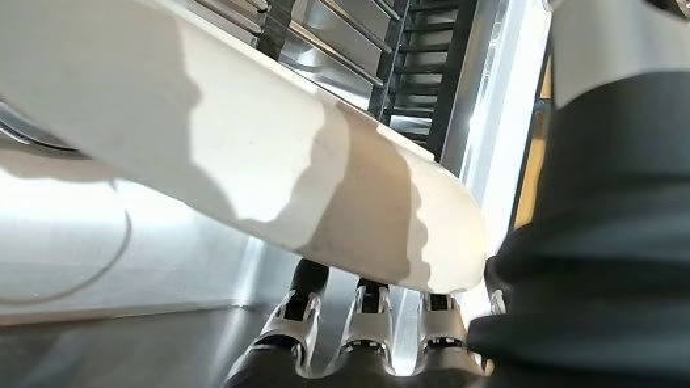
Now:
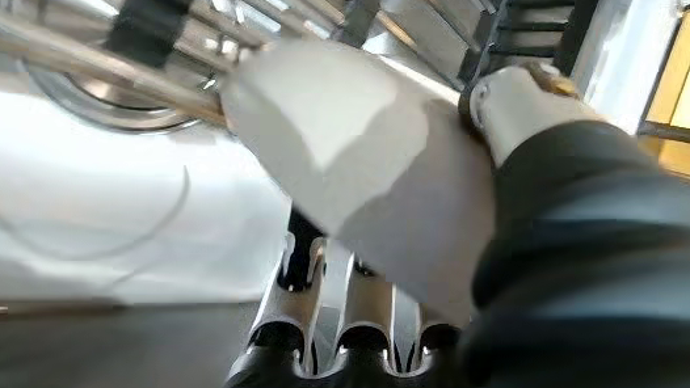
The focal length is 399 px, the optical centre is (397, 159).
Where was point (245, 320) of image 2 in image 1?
[208, 326]
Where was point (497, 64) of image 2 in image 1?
[407, 62]
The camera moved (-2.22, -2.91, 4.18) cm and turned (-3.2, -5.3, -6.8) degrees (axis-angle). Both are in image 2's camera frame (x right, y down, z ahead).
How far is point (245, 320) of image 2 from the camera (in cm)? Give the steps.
In image 1: (208, 326)
Lens distortion: small
With the camera's turn undone = (208, 326) rotated by (3.2, 5.3, 6.8) degrees = (239, 275)
Parallax in y = 275 - 320 = -45 px
Pixels from centre = 275 - 159 = 116 px
Depth = (focal length * move down - pixels from centre * move ahead) / parallax = (399 * (-2.91) - 116 * 4.18) / (-45) = (-1161.09 - 484.88) / (-45) = -1645.97 / (-45) = 36.6 cm
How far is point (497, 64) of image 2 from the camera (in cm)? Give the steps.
In image 1: (407, 62)
Lens distortion: small
With the camera's turn undone = (407, 62) rotated by (3.2, 5.3, 6.8) degrees = (458, 41)
Parallax in x = 458 - 497 = -39 px
Pixels from centre = 458 - 397 = 61 px
Depth = (focal length * move right - pixels from centre * move ahead) / parallax = (399 * (-2.22) - 61 * 4.18) / (-39) = (-885.78 - 254.98) / (-39) = -1140.76 / (-39) = 29.3 cm
